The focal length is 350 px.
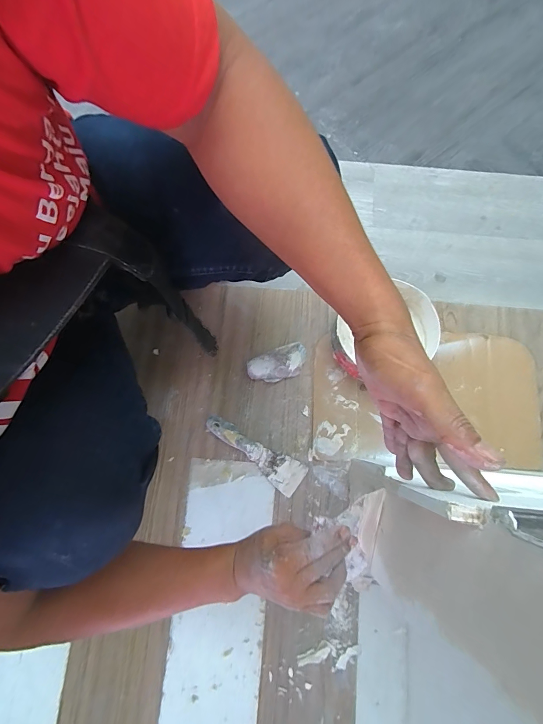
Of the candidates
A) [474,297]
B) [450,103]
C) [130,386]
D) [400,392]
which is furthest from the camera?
[450,103]

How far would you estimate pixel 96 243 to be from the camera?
0.291 metres

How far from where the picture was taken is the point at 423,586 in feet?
1.023

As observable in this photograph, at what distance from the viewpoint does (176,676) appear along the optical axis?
1.802 ft

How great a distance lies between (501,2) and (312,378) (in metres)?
1.041

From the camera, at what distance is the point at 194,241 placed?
1.170 feet

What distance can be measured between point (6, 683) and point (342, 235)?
812 mm

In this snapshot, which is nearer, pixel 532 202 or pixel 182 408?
pixel 182 408

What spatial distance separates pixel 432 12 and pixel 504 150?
39.7 cm

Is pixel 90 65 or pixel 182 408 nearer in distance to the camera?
pixel 90 65

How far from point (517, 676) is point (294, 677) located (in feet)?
1.622

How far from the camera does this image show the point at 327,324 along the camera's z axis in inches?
26.54

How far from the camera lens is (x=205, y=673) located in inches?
21.71

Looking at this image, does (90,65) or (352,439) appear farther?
(352,439)

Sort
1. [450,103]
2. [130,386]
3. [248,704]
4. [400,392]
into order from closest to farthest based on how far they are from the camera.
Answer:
[400,392] < [130,386] < [248,704] < [450,103]

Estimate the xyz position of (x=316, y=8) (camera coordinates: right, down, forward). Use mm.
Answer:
(108, -842, 837)

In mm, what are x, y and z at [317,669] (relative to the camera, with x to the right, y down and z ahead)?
(73, 486, 551)

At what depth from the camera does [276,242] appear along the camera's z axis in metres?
0.290

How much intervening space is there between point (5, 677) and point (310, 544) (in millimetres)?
580

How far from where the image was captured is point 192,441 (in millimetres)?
628

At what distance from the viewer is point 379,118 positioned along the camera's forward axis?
2.441 ft

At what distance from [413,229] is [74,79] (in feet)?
2.160

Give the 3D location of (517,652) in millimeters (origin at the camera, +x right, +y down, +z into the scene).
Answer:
(136, 161, 190)
